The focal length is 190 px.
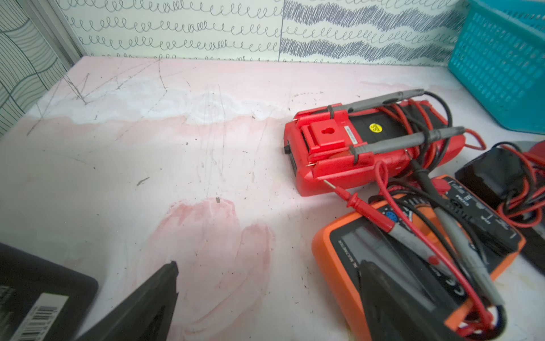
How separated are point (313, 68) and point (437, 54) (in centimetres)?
31.3

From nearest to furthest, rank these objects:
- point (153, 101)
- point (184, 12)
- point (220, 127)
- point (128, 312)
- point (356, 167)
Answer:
point (128, 312)
point (356, 167)
point (220, 127)
point (153, 101)
point (184, 12)

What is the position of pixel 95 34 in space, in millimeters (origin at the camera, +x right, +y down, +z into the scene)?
(-307, -216, 337)

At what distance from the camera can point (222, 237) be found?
174 millimetres

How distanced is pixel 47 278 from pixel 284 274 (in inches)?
5.85

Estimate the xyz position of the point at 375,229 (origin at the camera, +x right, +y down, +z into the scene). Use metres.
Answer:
(0.079, 0.044, 0.142)

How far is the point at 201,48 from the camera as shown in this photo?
1.197 ft

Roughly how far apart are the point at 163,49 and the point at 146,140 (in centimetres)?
22.0

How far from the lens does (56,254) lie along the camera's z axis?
15.8 cm

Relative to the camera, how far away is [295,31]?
1.233 feet

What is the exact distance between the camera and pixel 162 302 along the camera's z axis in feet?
0.267

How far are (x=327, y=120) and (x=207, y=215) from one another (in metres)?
0.151

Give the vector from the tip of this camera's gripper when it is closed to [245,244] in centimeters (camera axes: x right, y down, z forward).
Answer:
(-2.1, 1.6, 7.7)

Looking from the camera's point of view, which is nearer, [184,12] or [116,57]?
[184,12]

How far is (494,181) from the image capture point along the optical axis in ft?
0.604

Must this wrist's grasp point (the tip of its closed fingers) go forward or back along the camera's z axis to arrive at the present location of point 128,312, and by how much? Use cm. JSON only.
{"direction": "back", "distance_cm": 3.1}

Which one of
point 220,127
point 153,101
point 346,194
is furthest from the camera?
point 153,101

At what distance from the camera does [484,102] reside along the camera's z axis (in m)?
0.319

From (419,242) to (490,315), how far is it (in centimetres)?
4.2

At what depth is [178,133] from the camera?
24.7cm

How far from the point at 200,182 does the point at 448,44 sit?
0.581 m

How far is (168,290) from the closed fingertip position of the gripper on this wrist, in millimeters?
46

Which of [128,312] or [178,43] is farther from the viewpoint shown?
[178,43]

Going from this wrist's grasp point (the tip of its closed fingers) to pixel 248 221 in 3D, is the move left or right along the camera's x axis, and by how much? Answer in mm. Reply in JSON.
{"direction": "left", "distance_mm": 20}

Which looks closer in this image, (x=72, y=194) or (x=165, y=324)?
(x=165, y=324)

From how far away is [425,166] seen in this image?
0.186m

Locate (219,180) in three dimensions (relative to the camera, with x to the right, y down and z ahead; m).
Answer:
(-0.055, 0.015, 0.210)
